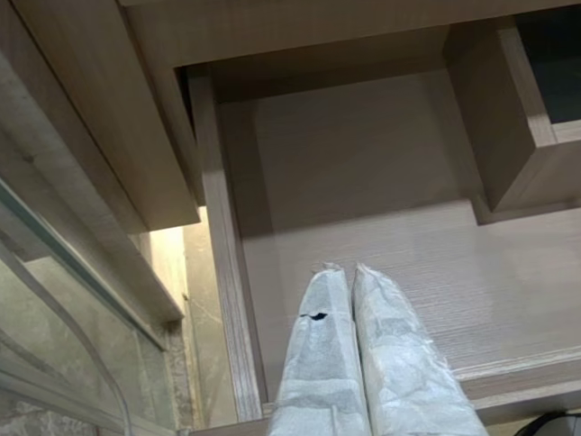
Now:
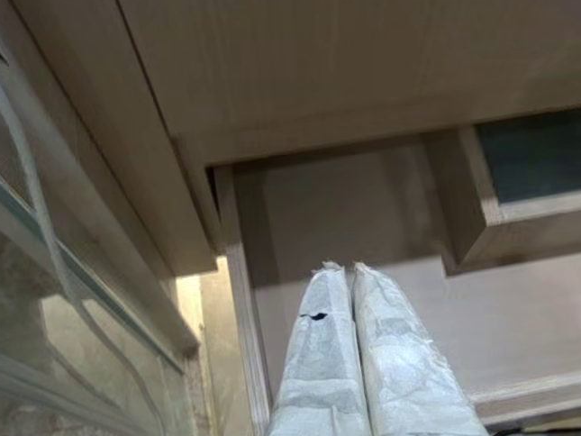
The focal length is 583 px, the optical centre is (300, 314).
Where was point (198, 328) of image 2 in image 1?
[181, 298]
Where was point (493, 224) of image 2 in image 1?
[544, 147]
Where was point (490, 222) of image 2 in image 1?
[540, 144]
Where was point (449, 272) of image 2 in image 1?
[480, 220]
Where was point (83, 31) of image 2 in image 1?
out of view
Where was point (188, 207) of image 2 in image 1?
[153, 128]
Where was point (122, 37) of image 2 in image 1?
out of view
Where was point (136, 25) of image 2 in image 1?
out of view
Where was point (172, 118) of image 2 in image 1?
out of view
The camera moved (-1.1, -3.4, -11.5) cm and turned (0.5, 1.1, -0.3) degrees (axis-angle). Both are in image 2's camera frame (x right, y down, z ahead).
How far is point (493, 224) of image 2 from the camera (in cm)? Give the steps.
Match in image 1: (544, 147)
Lens distortion: small
Without the rotation = (544, 147) rotated by (-0.5, -1.1, 0.3) degrees = (531, 155)
Shift in y = 155 - 224 = -69 px
Pixels from centre = 155 - 314 = -159 px
Depth = (focal length × move down - pixels from centre × move ahead) / shift = (583 × (-3.4) - (-159) × (-11.5)) / (-69) = (-1982.2 - 1828.5) / (-69) = -3810.7 / (-69) = 55.2 cm
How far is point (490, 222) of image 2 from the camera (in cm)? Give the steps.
Match in image 1: (540, 144)
Lens distortion: small
Without the rotation = (540, 144) rotated by (-0.5, -1.1, 0.3) degrees = (527, 152)
Shift in y = 152 - 222 = -70 px
Pixels from centre = 152 - 314 = -162 px
Depth = (focal length × move down - pixels from centre × move ahead) / shift = (583 × (-3.4) - (-162) × (-11.5)) / (-70) = (-1982.2 - 1863) / (-70) = -3845.2 / (-70) = 54.9 cm
